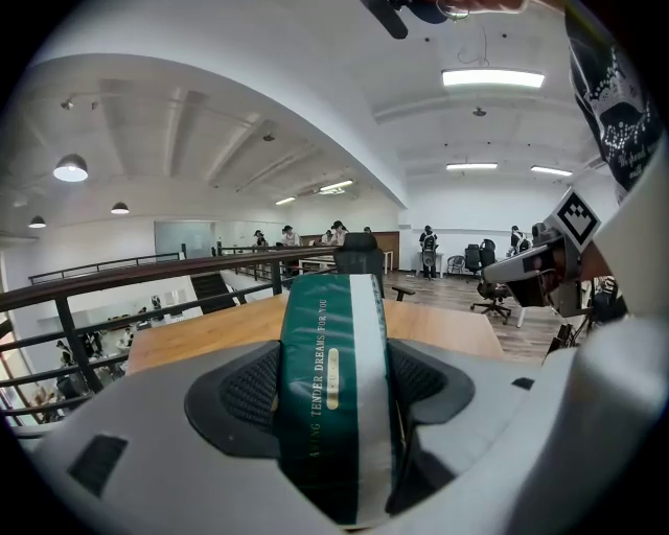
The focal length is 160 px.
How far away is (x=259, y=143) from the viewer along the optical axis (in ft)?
9.901

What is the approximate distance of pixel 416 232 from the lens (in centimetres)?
453.5

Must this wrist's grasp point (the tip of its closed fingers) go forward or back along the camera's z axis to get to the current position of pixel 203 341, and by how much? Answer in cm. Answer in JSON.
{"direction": "forward", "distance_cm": 27.1}

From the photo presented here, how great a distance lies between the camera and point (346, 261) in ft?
4.634

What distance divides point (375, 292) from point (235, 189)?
700.8 centimetres

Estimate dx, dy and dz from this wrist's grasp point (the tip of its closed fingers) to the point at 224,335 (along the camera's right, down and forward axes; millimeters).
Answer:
(-364, 181, 319)

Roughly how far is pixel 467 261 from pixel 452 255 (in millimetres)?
630

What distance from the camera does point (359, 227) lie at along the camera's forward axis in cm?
556.5

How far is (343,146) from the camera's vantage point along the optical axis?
153.0 centimetres

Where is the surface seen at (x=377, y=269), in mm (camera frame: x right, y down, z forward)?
(419, 45, 1453)

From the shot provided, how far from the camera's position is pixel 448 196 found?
3.777m

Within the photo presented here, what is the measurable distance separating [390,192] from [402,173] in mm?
1609

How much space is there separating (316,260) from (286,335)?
253.5 cm

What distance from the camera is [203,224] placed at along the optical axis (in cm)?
477.9

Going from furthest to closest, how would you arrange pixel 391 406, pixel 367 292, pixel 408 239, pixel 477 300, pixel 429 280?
1. pixel 408 239
2. pixel 429 280
3. pixel 477 300
4. pixel 367 292
5. pixel 391 406

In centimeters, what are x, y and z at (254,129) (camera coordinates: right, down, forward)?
(-162.3, -279.4, 244.6)

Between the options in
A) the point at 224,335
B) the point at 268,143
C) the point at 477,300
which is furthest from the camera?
the point at 268,143

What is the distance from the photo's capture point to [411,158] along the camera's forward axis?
350.3 cm

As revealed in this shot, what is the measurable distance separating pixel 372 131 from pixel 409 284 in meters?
3.432

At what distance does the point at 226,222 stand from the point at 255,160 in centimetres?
270.6

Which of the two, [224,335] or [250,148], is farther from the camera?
[250,148]

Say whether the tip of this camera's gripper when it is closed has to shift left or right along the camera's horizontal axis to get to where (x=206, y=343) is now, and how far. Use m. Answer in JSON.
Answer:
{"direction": "left", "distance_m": 0.396}

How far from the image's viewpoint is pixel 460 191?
3558mm

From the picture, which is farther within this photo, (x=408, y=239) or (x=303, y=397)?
(x=408, y=239)

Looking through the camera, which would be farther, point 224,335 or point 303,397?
point 224,335

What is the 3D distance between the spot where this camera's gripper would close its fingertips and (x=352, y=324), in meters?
0.026

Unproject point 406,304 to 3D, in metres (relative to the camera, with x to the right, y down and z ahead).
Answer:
(0.351, 0.195, 0.710)
